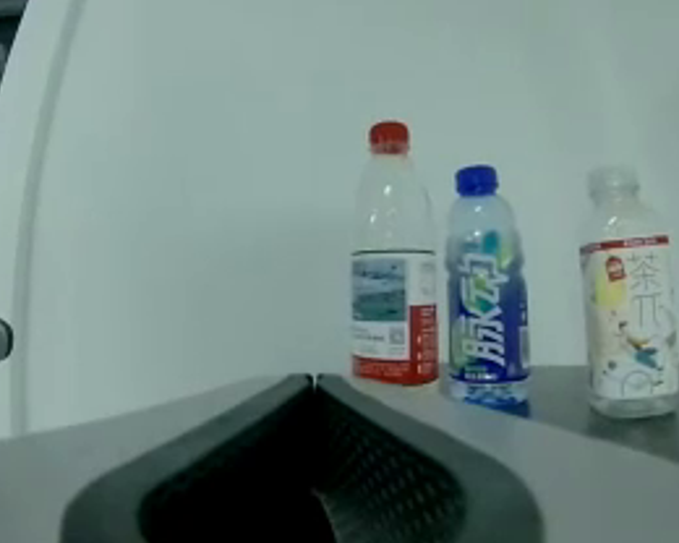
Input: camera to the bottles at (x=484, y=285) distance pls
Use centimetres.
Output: 32.4 cm.
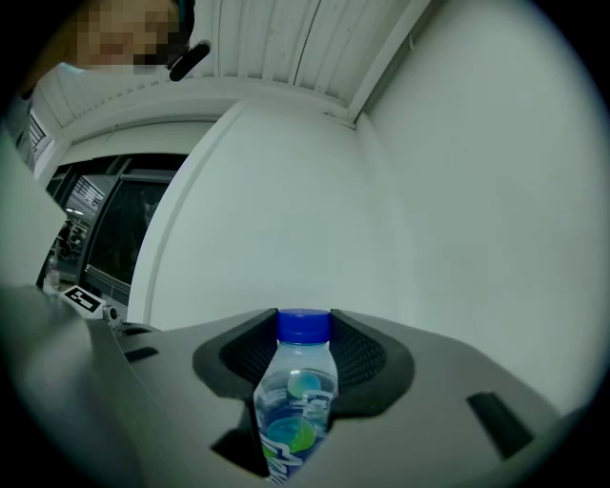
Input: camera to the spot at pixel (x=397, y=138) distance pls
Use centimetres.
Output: 63.0 cm.
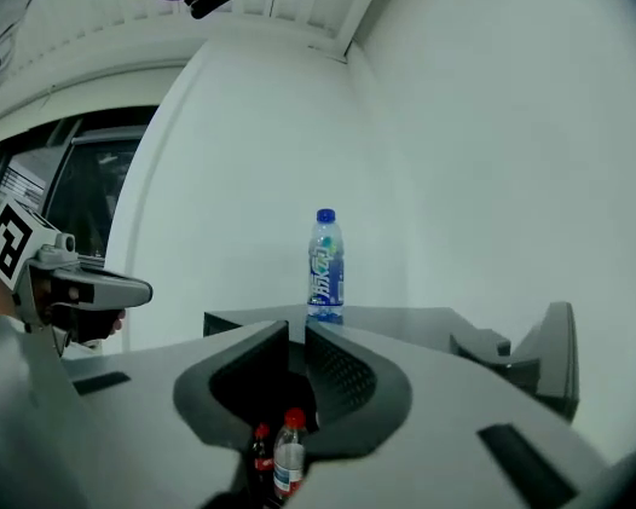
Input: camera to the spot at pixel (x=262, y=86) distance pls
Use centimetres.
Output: 67.6 cm.
